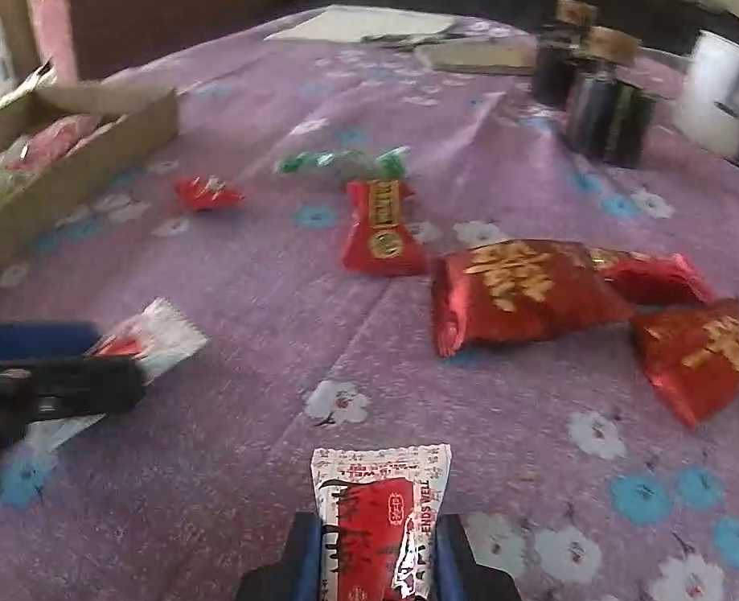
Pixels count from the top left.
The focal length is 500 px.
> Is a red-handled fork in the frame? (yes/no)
no
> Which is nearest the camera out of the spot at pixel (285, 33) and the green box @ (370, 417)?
The camera can't see the green box from here.
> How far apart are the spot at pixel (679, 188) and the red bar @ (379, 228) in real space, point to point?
21.6 cm
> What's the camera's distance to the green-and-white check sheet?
There isn't a green-and-white check sheet in this view.
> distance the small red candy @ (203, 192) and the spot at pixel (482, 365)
15.8 cm
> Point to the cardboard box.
(55, 166)
